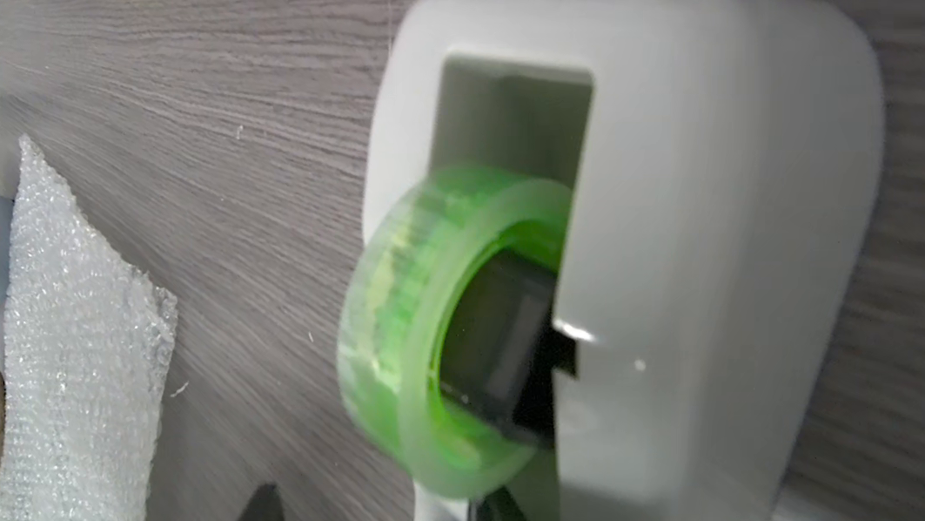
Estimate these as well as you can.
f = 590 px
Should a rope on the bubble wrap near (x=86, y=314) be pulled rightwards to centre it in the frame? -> yes
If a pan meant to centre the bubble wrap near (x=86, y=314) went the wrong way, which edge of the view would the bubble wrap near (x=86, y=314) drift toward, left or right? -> left
